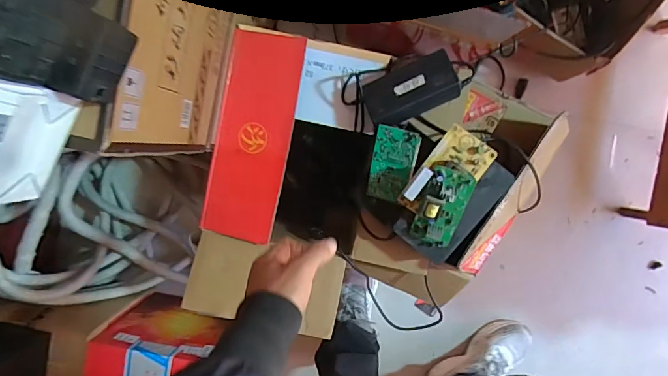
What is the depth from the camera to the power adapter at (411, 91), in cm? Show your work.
Edges: (366, 109), (454, 69)
Physical size parallel to the image plane ≈ 15.8 cm
Apparent size = √((454 − 366)² + (109 − 69)²) = 97 px
Focal length ≈ 420 px
Depth = focal length × physical size ÷ apparent size = 420 × 15.8 ÷ 97 = 68.4 cm
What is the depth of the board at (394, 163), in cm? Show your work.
Edges: (401, 128), (384, 200)
Physical size parallel to the image plane ≈ 12.0 cm
Apparent size = √((401 − 384)² + (200 − 128)²) = 74 px
Depth = focal length × physical size ÷ apparent size = 420 × 12.0 ÷ 74 = 68.1 cm
